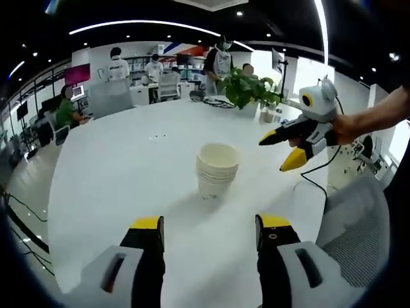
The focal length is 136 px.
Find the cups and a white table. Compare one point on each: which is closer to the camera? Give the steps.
Cups: pixel (217, 169), depth ≈ 20.5 cm
White table: pixel (115, 173), depth ≈ 32.1 cm
Comparison: 20.5 < 32.1
Answer: cups
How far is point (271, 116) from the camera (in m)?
0.783
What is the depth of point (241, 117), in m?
0.808
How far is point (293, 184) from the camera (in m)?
0.337
